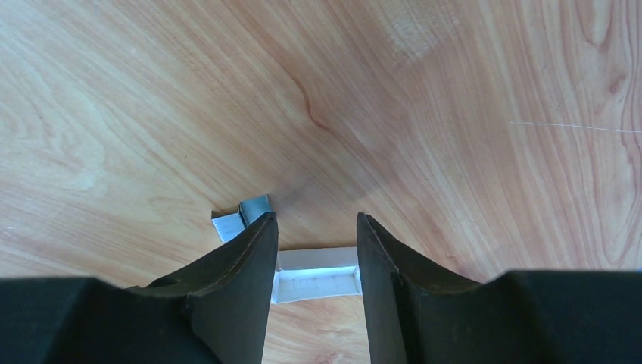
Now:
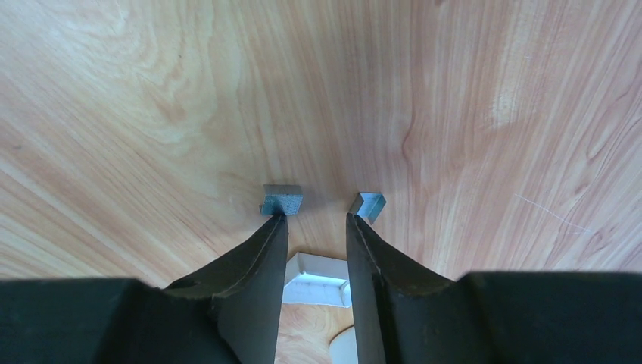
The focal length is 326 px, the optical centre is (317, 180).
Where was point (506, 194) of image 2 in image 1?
[497, 126]
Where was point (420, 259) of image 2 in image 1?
[433, 226]
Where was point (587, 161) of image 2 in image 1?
[599, 49]
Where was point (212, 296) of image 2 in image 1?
on the gripper
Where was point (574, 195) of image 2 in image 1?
[612, 95]
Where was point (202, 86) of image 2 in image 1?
[77, 134]
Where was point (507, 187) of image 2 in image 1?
[491, 118]
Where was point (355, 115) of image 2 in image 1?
[234, 107]
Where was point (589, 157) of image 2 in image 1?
[596, 43]
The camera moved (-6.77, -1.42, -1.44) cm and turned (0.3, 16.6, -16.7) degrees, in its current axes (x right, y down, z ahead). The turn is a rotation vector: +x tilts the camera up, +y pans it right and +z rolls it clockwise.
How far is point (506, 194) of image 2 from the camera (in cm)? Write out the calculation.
Match in image 1: (497, 126)
Lens distortion: small
With the camera's turn undone = (497, 126) rotated by (-0.3, -16.6, 16.7) degrees = (396, 169)
Disparity in x = 396 − 506 = -110 px
Pixels from centre = 396 − 317 = 79 px
Depth = (focal length × move right − pixels from centre × move ahead) ÷ disparity = (326 × (-6.77) − 79 × (-1.44)) ÷ (-110) = (-2207.02 − (-113.76)) ÷ (-110) = -2093.26 ÷ (-110) = 19.0 cm
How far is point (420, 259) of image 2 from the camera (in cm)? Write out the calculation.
Match in image 1: (433, 226)
Lens distortion: small
With the camera's turn undone = (433, 226) rotated by (-0.3, -16.6, 16.7) degrees = (318, 242)
Disparity in x = 318 − 420 = -102 px
Pixels from centre = 318 − 317 = 1 px
Depth = (focal length × move right − pixels from centre × move ahead) ÷ disparity = (326 × (-6.77) − 1 × (-1.44)) ÷ (-102) = (-2207.02 − (-1.44)) ÷ (-102) = -2205.58 ÷ (-102) = 21.6 cm
